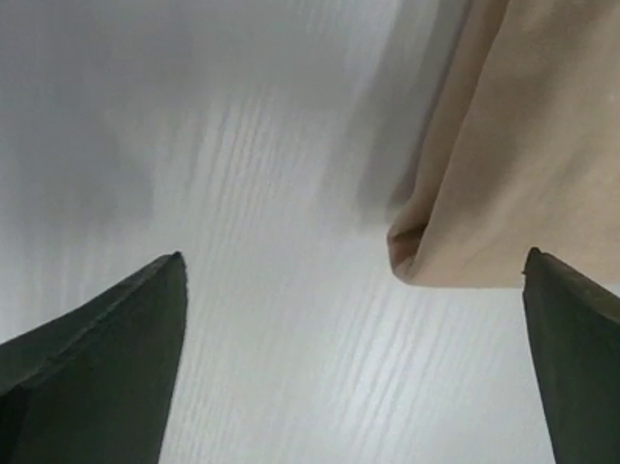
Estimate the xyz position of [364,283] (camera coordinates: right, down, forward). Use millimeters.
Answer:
(16, 15, 195)

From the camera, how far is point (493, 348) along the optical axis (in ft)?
0.77

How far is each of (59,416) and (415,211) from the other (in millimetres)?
109

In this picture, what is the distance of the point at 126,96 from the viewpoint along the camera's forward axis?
0.464 ft

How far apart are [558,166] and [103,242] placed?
0.12 meters

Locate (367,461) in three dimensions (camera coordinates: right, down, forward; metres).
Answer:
(0.021, 0.083, 0.249)

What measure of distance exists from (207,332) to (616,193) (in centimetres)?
12.0

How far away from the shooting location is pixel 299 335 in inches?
7.86

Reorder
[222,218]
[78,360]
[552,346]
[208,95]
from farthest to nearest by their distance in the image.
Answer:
[222,218] > [208,95] > [552,346] > [78,360]

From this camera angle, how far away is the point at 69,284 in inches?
6.48

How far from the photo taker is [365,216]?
18.0 cm

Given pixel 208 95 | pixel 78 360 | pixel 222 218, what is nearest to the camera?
pixel 78 360

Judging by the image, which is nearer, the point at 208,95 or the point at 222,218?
the point at 208,95

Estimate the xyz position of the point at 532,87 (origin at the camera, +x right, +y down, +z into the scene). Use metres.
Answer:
(0.054, -0.035, 0.158)

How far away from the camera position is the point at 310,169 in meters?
0.17

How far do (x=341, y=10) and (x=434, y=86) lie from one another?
32 millimetres

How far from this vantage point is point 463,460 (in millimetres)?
271

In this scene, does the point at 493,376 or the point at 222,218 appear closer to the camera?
the point at 222,218

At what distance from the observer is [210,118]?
0.492 ft

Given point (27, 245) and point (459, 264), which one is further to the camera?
point (459, 264)

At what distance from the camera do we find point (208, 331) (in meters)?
0.19

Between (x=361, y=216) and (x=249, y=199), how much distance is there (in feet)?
0.10

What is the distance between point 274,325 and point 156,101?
0.252 ft
